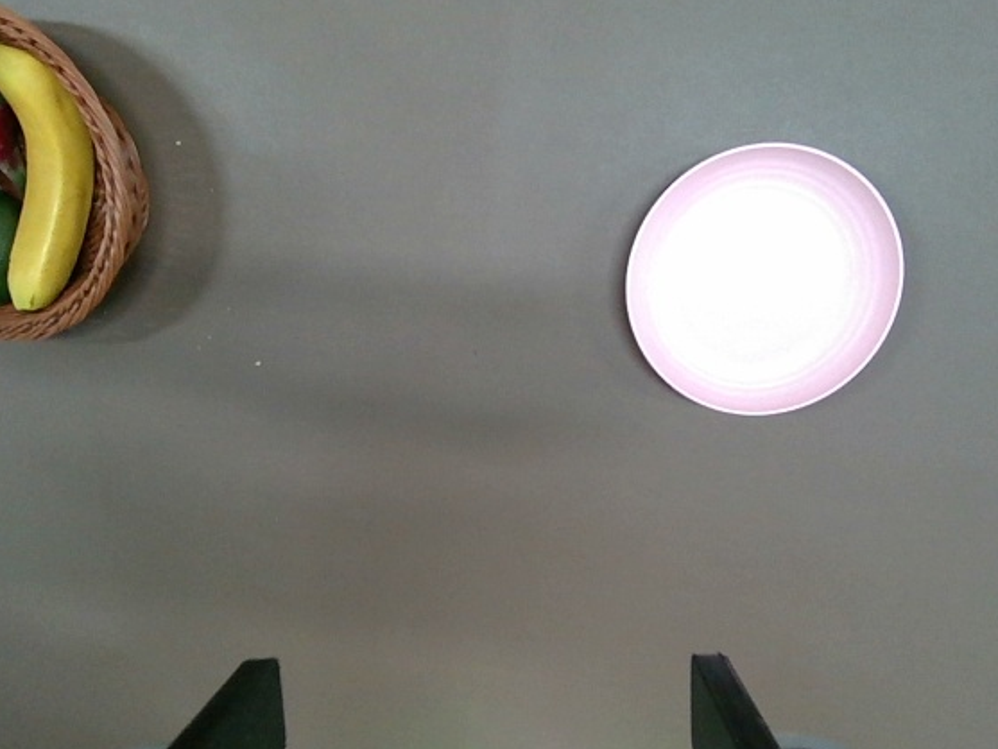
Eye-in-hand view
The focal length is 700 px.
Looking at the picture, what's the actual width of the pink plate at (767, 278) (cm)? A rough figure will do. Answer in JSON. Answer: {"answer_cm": 19}
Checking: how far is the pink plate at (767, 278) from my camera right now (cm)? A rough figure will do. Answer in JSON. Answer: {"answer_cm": 51}
